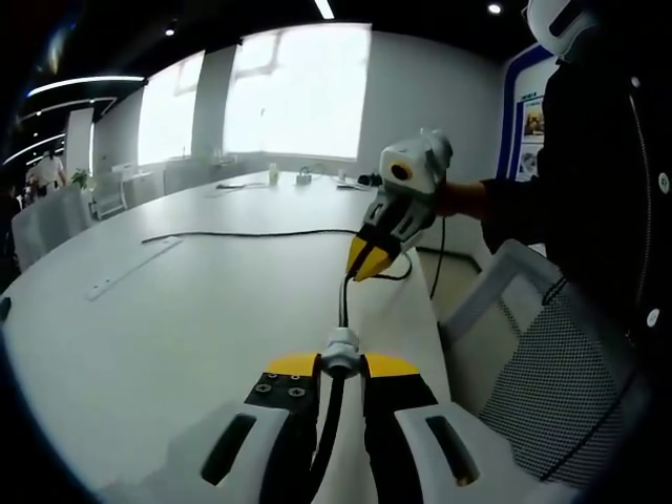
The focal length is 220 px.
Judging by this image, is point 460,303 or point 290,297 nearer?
point 460,303

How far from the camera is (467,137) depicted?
1822 millimetres

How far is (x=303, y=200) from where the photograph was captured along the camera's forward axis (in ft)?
3.06

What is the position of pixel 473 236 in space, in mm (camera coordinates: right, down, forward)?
(1620, -213, 2349)

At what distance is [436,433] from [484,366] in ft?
0.74

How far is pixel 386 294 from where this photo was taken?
1.191 ft

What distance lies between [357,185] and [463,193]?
4.113 ft

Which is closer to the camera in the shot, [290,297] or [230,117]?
[290,297]

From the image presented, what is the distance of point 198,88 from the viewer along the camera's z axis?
201.1 centimetres

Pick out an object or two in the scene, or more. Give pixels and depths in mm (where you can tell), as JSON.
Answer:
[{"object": "gland", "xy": [337, 352], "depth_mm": 113}, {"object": "cable", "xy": [343, 294]}]

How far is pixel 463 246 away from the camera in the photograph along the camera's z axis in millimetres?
2424

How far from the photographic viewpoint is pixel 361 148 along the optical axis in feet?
7.03

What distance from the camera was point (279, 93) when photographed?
2043mm

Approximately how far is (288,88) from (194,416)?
282.7 centimetres

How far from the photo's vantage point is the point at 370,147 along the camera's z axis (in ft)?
6.95

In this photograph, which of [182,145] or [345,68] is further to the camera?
[182,145]

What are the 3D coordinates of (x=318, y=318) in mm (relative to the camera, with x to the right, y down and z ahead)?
(-29, 88, 294)

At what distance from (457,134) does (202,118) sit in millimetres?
3224
